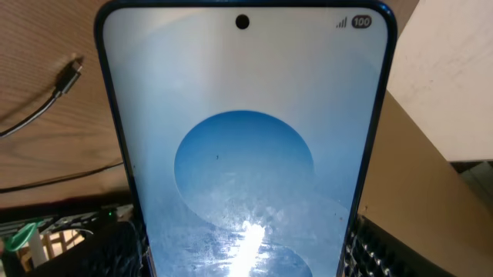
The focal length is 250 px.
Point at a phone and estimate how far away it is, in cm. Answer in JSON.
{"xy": [245, 81], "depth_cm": 6.5}
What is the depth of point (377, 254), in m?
0.078
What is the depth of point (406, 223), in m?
0.789
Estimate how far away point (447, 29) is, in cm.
46.5
